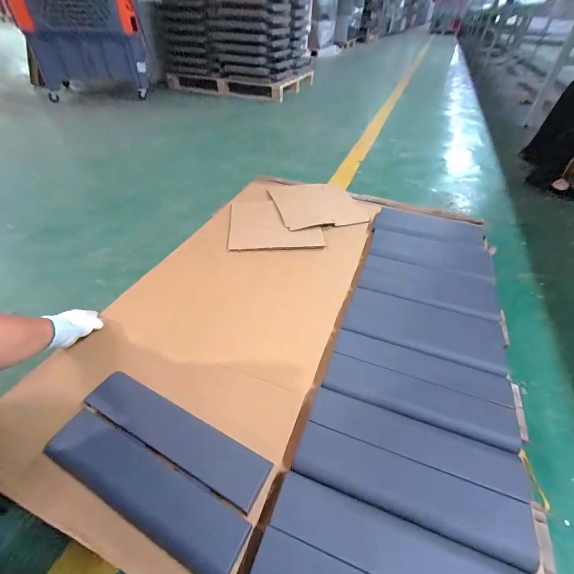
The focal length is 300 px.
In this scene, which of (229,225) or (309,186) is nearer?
(229,225)

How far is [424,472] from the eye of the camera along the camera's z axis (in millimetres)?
451

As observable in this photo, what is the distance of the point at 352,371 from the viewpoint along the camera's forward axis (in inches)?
22.55

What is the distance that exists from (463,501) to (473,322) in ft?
1.234

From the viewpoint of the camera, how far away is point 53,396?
0.541 meters

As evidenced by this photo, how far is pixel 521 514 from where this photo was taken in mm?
418

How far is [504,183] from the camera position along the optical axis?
60.46 inches

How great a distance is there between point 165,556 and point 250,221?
0.852m

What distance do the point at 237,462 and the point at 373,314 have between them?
41.1 centimetres

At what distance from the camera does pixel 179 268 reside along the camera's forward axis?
2.717 feet

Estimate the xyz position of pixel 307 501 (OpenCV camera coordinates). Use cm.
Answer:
(2.8, 30.0, 42.6)

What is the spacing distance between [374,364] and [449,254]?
50.2 cm

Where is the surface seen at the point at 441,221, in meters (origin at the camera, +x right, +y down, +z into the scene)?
(0.536, -0.226, 1.055)

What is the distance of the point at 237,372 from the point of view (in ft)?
1.964

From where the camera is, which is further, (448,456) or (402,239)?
(402,239)

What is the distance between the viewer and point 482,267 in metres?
0.849

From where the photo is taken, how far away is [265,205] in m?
1.100

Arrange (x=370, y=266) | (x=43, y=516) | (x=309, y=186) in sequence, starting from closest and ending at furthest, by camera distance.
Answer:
(x=43, y=516) → (x=370, y=266) → (x=309, y=186)

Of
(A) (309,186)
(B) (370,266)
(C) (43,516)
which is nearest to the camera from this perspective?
(C) (43,516)

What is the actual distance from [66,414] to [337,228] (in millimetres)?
821

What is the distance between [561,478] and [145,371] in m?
0.824

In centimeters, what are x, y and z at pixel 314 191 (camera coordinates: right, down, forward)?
(10.7, -37.4, 118.8)

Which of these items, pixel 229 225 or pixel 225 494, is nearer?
pixel 225 494
